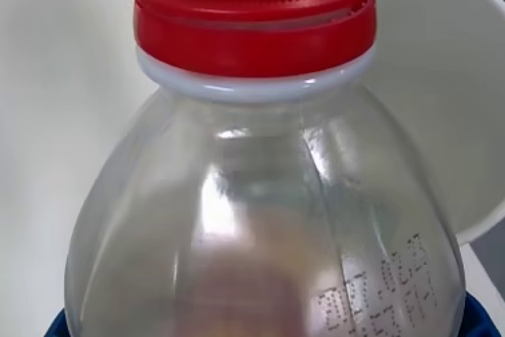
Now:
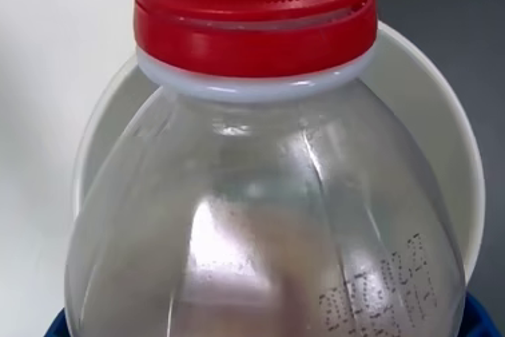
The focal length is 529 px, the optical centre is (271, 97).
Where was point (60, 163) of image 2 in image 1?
[141, 106]
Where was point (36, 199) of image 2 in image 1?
[114, 133]
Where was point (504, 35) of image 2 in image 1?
out of view
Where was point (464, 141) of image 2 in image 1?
out of view
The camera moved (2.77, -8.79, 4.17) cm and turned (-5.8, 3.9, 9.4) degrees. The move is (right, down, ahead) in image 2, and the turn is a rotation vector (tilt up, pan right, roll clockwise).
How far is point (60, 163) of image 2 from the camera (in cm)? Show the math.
Match in image 1: (141, 106)
Lens distortion: small
With the camera's turn undone = (141, 106) rotated by (5.8, -3.9, -9.4) degrees = (101, 77)
Parallax in y = 77 - 163 = -86 px
Pixels from centre = 77 - 97 = -20 px
Depth = (focal length * move down - pixels from centre * move ahead) / parallax = (529 * (-8.79) - (-20) * 4.17) / (-86) = (-4649.91 - (-83.4)) / (-86) = -4566.51 / (-86) = 53.1 cm
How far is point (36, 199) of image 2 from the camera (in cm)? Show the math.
Match in image 1: (114, 133)
Lens distortion: small
With the camera's turn undone = (114, 133) rotated by (5.8, -3.9, -9.4) degrees = (79, 108)
Parallax in y = 108 - 199 = -91 px
Pixels from centre = 108 - 97 = 11 px
Depth = (focal length * move down - pixels from centre * move ahead) / parallax = (529 * (-8.79) - 11 * 4.17) / (-91) = (-4649.91 - 45.87) / (-91) = -4695.78 / (-91) = 51.6 cm
